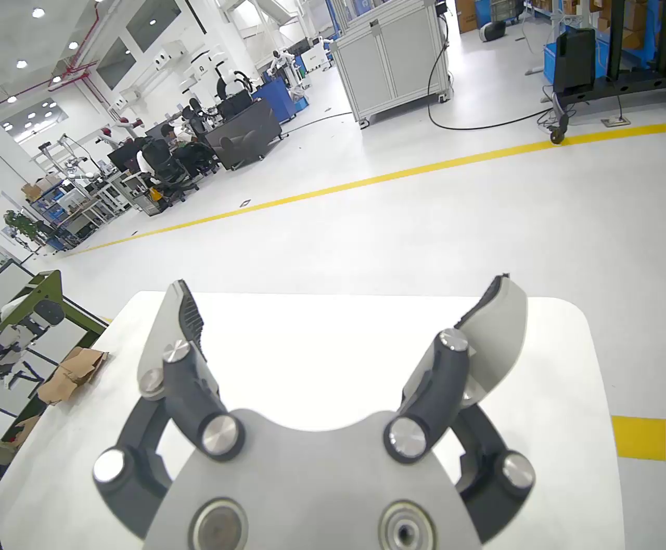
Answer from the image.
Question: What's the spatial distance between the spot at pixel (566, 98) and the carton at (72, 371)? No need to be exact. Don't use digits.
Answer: two hundred forty centimetres

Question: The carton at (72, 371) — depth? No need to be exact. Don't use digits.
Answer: fifty-two centimetres

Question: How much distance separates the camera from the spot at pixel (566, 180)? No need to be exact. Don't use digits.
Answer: one hundred ten centimetres

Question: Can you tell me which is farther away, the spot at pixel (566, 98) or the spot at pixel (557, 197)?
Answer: the spot at pixel (566, 98)

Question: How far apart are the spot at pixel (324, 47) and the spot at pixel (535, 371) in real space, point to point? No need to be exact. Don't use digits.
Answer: five hundred eighty-one centimetres

